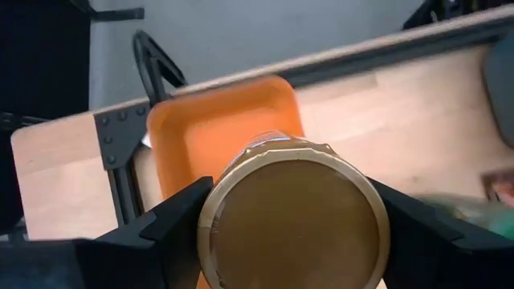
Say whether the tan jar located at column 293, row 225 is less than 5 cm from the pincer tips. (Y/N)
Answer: Y
